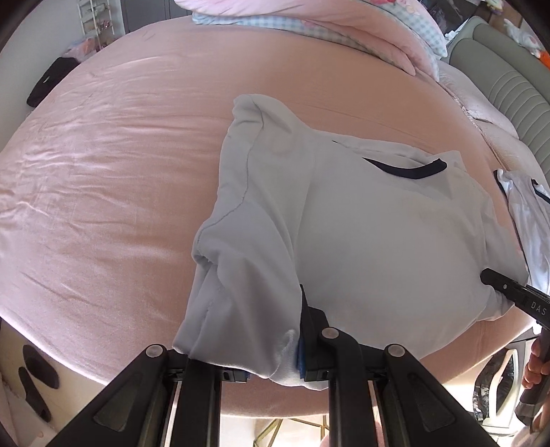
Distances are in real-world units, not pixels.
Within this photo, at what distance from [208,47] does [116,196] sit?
462mm

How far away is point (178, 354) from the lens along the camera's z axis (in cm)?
6.9

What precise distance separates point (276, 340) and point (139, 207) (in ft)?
0.593

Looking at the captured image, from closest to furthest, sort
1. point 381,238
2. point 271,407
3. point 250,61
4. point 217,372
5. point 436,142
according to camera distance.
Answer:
1. point 217,372
2. point 271,407
3. point 381,238
4. point 436,142
5. point 250,61

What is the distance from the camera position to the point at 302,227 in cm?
16.0

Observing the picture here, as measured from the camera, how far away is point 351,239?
16.1 cm

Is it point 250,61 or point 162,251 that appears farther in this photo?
point 250,61

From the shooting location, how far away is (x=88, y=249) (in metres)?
0.158

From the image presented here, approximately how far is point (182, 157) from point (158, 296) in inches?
5.69

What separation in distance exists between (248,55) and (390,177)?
16.27 inches

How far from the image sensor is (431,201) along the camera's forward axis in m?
0.186

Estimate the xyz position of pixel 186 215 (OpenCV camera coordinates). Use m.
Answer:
(-0.079, -0.007, 0.186)

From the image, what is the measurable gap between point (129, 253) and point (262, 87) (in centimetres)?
29.9

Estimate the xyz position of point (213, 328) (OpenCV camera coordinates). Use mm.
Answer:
(-22, 37, 69)

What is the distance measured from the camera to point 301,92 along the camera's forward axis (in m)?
0.311

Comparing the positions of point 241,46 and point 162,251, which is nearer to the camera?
point 162,251

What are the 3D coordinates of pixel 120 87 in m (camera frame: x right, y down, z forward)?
(-0.306, -0.277, 0.298)

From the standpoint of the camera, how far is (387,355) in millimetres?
63

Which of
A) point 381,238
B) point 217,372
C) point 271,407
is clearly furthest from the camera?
point 381,238

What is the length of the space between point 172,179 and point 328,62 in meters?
0.459

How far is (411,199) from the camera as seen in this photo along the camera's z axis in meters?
0.183

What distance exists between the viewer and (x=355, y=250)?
159 mm

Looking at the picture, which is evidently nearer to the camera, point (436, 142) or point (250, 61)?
point (436, 142)
